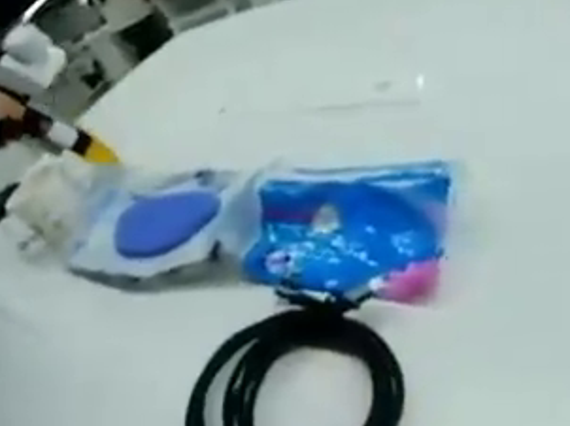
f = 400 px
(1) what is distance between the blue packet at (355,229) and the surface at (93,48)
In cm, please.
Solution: ~443.4 centimetres
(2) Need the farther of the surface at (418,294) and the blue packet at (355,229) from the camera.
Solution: The blue packet at (355,229)
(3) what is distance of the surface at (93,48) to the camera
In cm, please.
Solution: ~371.9 centimetres
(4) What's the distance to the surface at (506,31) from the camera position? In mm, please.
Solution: ~416 millimetres
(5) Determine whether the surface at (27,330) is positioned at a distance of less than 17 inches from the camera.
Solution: Yes
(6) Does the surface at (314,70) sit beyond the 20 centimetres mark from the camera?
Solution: Yes
